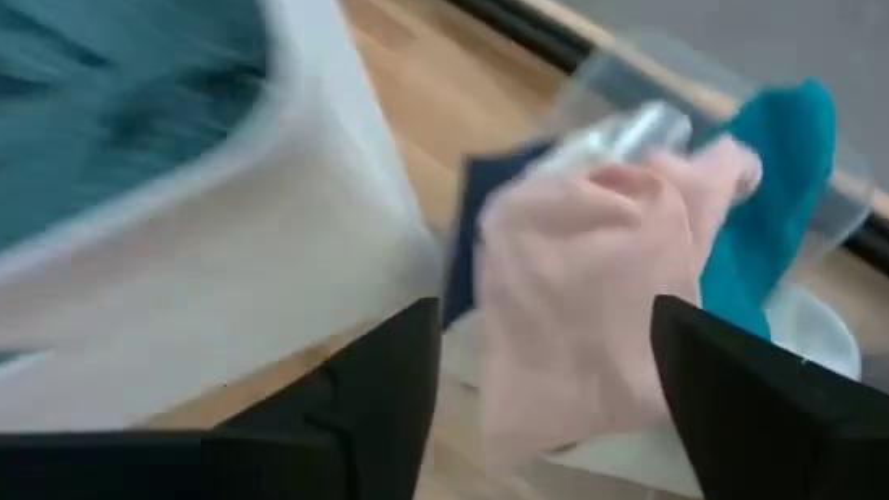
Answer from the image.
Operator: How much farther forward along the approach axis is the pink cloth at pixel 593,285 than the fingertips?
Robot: 6 centimetres.
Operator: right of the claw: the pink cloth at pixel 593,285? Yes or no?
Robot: Yes.
